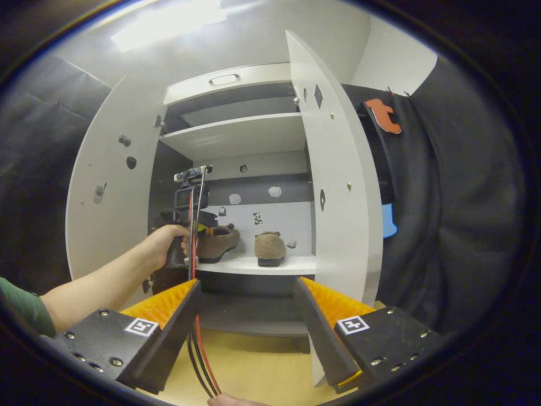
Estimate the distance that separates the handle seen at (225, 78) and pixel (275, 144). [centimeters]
34.7 cm
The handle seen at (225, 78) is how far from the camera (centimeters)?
48.6 cm
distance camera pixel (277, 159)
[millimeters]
707 mm
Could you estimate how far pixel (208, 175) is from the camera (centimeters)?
72.4 cm
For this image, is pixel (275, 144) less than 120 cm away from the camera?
yep
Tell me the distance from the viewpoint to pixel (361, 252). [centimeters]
13.6 cm
